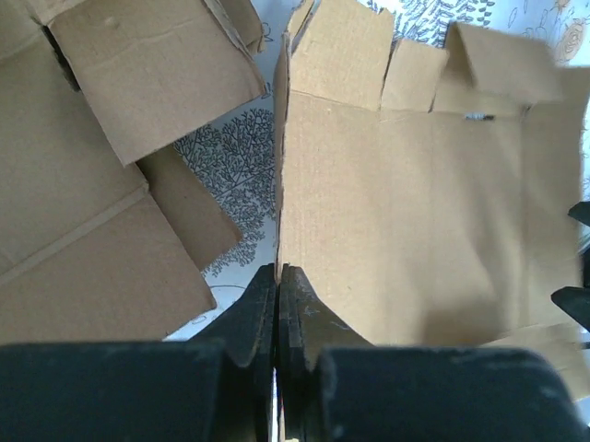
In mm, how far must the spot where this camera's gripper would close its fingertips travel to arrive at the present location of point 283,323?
61

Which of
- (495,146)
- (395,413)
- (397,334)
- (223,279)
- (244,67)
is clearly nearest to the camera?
(395,413)

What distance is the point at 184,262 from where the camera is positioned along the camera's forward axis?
0.451 feet

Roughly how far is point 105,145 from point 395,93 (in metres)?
0.166

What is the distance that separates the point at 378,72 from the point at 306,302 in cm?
16.6

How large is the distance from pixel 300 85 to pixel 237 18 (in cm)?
5.3

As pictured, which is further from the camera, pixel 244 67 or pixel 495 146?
pixel 495 146

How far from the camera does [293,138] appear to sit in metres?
0.204

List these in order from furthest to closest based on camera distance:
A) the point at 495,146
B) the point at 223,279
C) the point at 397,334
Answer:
the point at 495,146 > the point at 397,334 > the point at 223,279

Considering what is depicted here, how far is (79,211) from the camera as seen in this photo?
0.477 feet

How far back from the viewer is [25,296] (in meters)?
0.146

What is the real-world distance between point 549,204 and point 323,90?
0.682ft

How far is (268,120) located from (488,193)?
176 millimetres

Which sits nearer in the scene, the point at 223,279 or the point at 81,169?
the point at 81,169

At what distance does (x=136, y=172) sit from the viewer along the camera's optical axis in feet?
0.502

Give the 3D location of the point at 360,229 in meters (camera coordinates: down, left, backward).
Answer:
(0.005, -0.039, -0.235)

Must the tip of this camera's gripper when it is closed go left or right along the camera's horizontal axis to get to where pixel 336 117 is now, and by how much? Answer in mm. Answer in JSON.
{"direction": "right", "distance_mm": 27}

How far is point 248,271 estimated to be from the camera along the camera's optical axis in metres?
0.238

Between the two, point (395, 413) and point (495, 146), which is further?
point (495, 146)

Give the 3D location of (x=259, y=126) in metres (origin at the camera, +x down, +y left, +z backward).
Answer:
(-0.049, 0.019, -0.207)

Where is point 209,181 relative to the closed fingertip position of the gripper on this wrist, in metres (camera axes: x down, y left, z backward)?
(-0.041, 0.040, -0.056)

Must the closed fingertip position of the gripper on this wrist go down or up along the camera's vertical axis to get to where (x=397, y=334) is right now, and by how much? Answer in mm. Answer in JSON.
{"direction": "down", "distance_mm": 53}

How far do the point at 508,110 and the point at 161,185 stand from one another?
0.832 feet

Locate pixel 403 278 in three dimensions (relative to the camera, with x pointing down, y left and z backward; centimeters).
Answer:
(3.7, -7.0, -25.6)

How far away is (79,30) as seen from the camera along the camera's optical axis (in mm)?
132

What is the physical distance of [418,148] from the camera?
0.256 metres

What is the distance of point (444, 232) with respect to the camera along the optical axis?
0.270m
